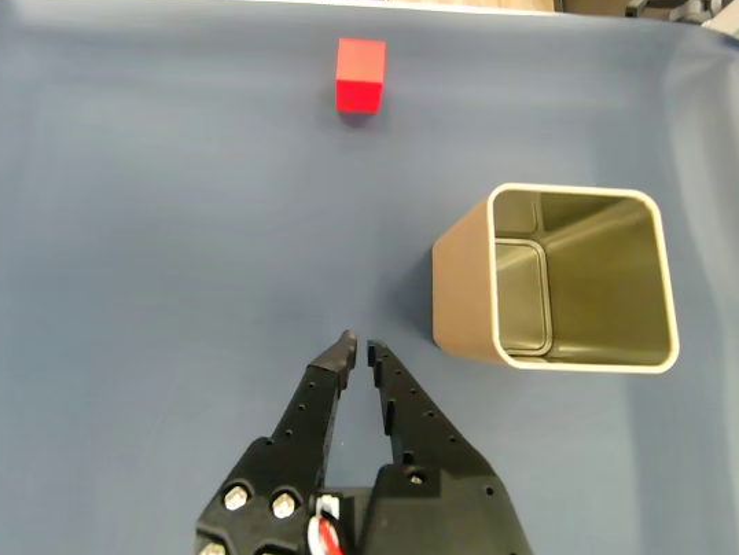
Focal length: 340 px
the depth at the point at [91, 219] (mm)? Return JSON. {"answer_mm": 209}
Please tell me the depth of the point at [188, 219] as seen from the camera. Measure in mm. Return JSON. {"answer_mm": 214}
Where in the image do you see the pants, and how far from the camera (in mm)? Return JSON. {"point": null, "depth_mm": null}
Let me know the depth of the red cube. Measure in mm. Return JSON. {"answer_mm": 196}
